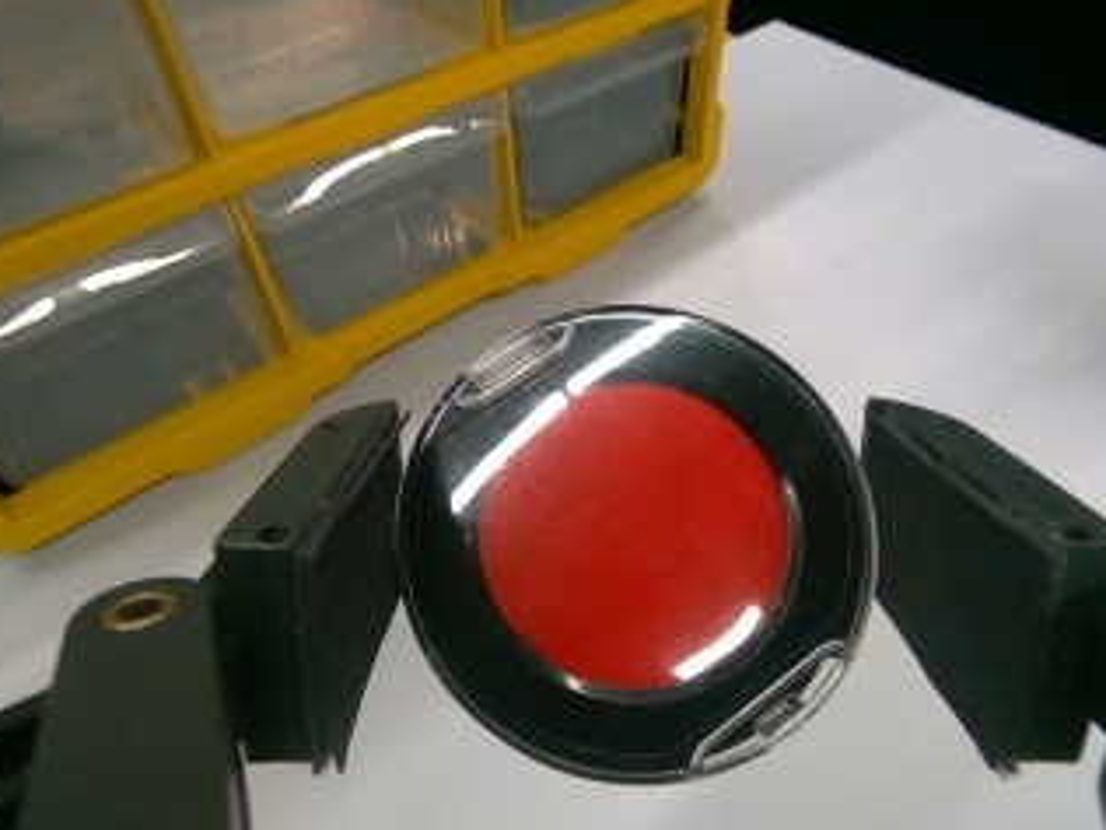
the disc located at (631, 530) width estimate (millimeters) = 49
